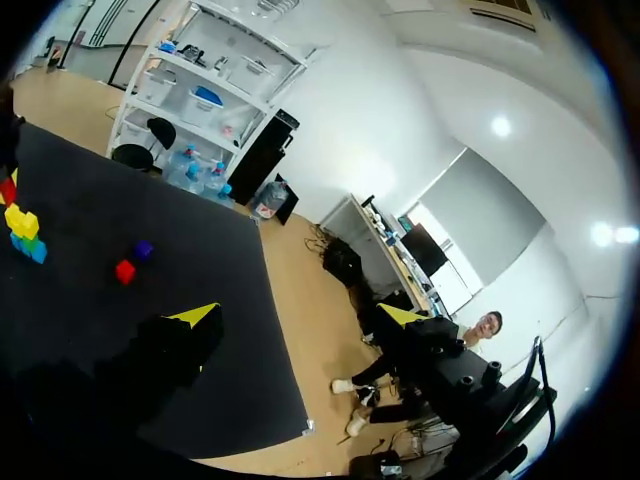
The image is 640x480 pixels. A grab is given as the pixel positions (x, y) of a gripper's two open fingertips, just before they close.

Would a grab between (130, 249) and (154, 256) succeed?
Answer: Yes

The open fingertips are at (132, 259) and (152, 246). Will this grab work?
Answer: Yes

